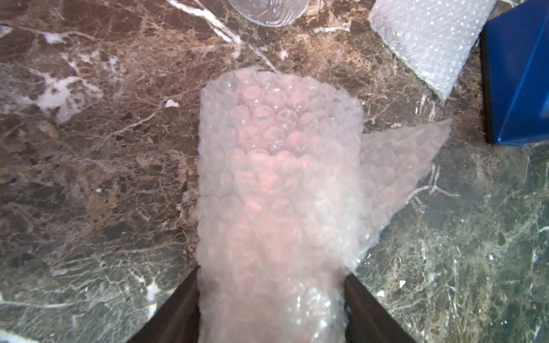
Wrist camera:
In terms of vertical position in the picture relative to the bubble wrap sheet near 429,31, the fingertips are further down.
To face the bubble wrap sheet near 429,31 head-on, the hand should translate 18 cm to the right and 12 cm up.
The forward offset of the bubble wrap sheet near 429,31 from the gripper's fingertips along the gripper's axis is 19 cm.
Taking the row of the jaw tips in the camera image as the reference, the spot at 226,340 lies below it.
